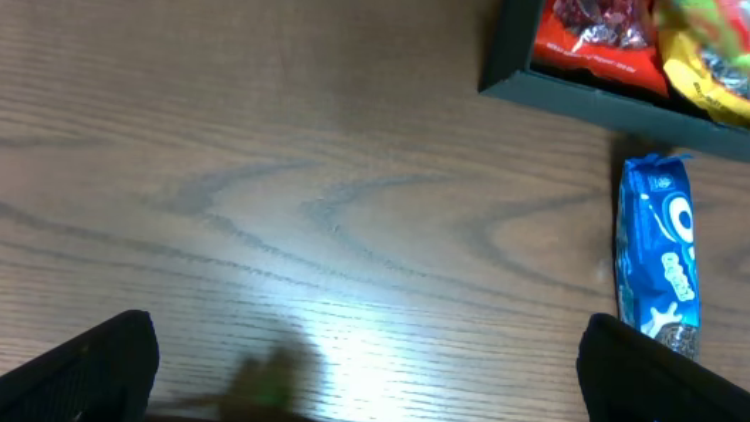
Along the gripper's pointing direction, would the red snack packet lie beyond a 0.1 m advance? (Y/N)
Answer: Y
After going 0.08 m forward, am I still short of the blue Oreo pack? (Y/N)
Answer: Y
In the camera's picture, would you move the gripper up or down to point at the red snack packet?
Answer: up
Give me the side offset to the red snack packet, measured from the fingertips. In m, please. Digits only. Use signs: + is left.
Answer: -0.147
